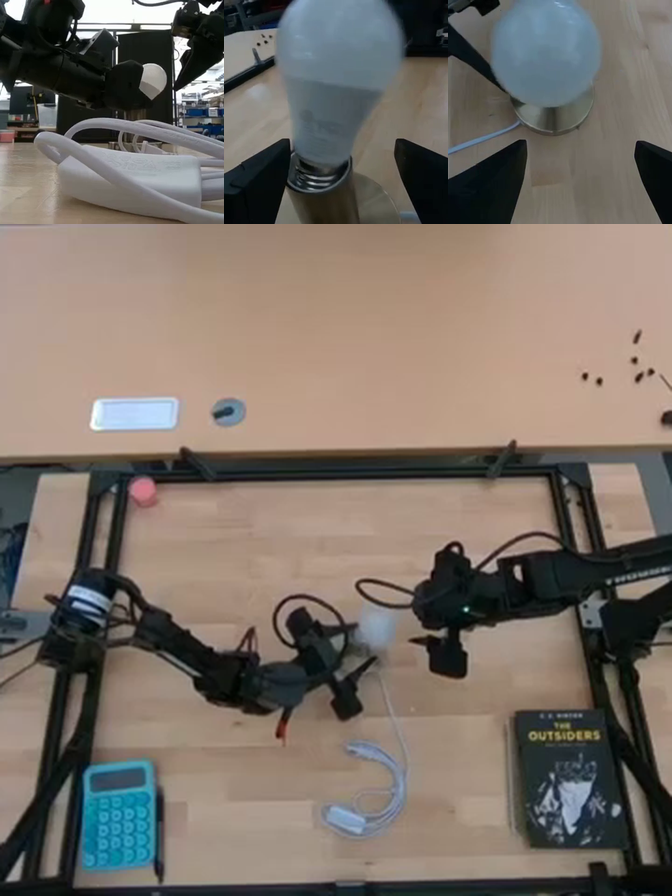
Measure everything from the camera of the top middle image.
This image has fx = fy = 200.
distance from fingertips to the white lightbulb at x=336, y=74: 4.8 cm
